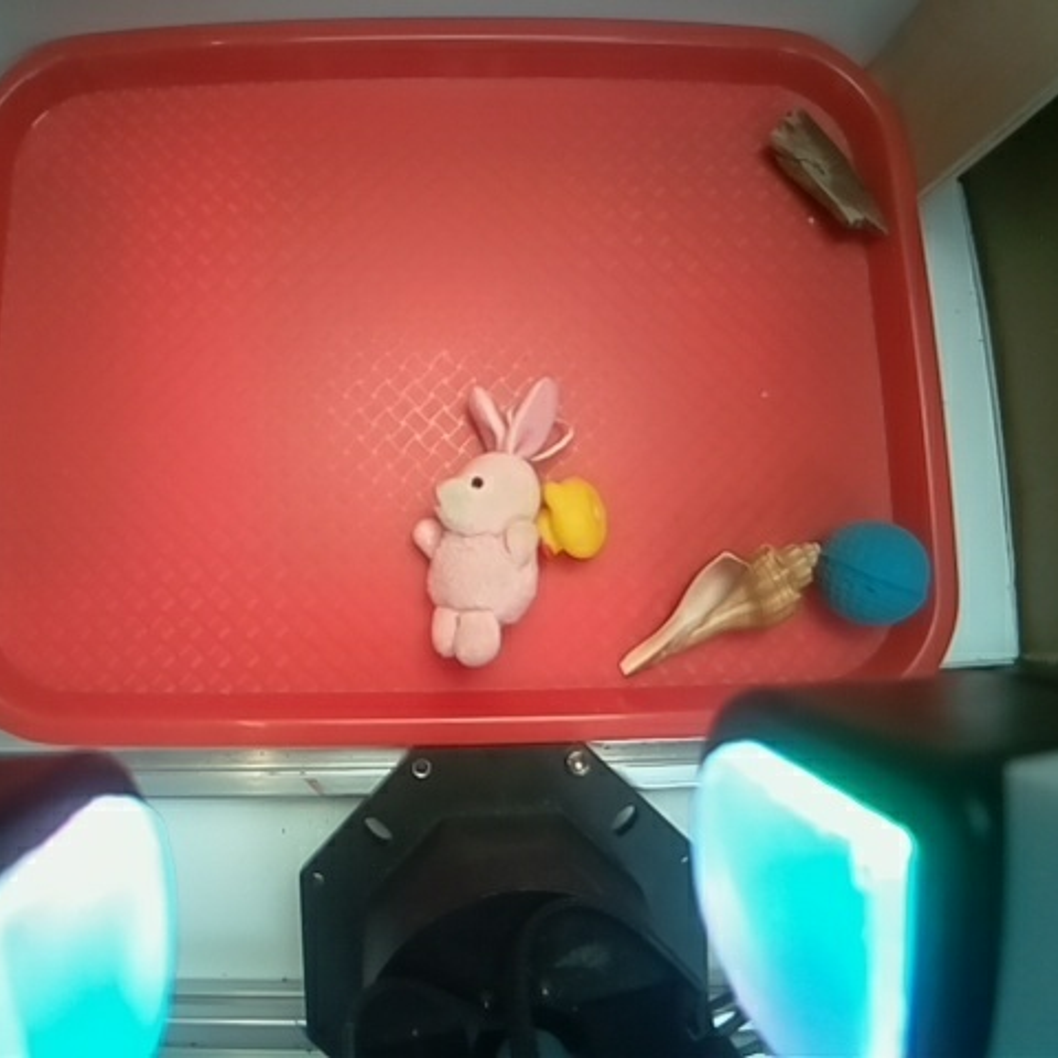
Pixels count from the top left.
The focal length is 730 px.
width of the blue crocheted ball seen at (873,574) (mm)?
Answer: 45 millimetres
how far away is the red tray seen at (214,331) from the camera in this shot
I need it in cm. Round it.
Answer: 33 centimetres
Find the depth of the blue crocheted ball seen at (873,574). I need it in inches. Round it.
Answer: 12 inches
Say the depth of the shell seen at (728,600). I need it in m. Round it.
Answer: 0.30 metres
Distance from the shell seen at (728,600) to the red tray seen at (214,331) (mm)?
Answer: 254 millimetres
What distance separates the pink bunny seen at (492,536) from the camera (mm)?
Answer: 301 millimetres
